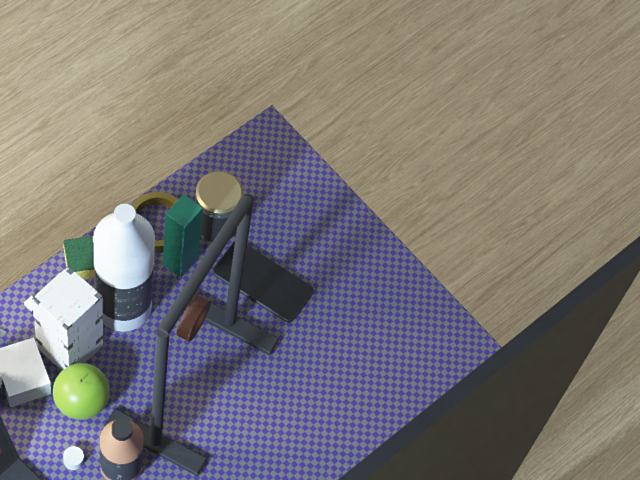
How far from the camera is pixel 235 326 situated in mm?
2751

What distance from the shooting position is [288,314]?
9.101 ft

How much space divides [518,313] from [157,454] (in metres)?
1.236

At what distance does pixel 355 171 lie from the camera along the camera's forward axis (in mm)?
3799

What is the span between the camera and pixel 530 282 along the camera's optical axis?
12.216 ft

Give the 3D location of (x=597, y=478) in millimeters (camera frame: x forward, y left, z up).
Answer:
(3542, -554, -476)

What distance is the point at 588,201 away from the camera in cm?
382.6

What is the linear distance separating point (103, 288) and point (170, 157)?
3.832 feet

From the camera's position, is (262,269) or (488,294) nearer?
(262,269)

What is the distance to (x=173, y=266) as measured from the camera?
2.774 metres

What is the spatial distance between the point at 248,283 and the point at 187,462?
0.313 m

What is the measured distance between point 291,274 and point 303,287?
2.9 cm

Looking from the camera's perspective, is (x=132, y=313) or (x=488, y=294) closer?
(x=132, y=313)

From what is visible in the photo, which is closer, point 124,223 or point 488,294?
point 124,223

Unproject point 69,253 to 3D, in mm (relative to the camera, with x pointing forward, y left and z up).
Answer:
(2748, 388, -21)

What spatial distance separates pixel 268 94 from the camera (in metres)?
3.863

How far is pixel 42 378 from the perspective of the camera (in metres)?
2.645

